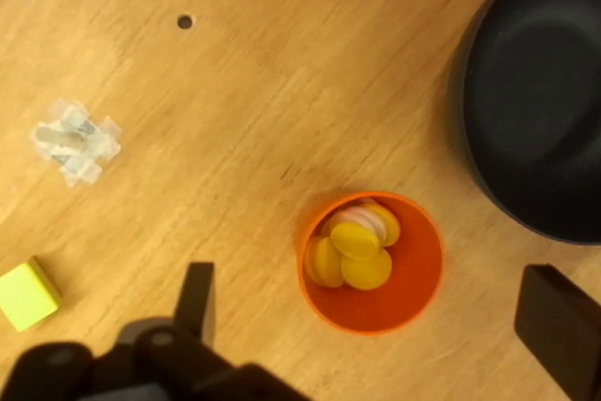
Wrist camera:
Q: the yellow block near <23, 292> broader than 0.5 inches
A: yes
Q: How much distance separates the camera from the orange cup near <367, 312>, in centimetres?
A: about 31.5 centimetres
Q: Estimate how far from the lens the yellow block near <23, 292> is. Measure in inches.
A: about 13.3 inches
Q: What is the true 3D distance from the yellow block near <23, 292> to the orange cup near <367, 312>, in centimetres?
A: about 20.2 centimetres
